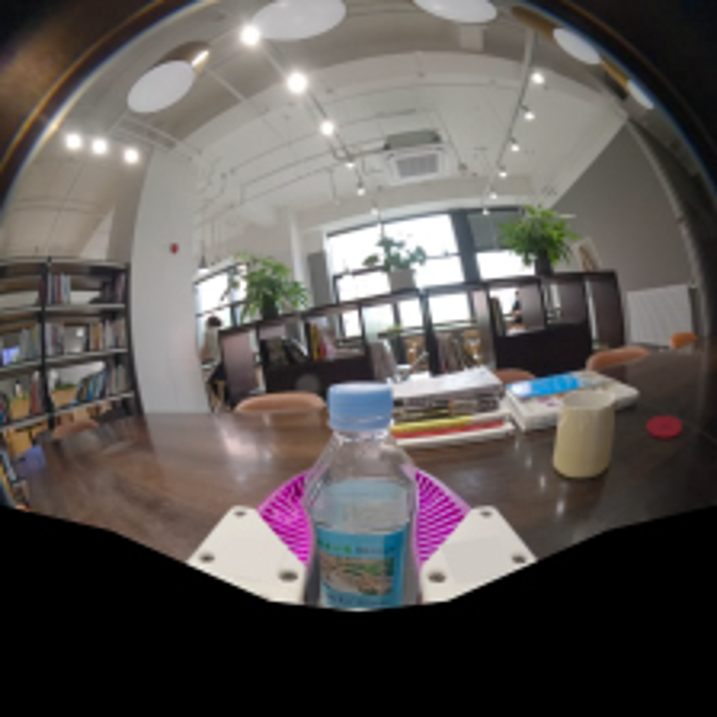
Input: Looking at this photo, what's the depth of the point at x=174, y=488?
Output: 36.7 cm
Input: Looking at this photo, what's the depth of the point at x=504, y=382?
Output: 76.4 cm
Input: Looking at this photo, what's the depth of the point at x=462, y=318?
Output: 542.5 cm
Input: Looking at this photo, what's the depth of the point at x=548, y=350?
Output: 137.4 cm
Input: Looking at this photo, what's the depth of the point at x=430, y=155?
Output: 271.6 cm
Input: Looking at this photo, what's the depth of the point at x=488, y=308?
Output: 145.6 cm
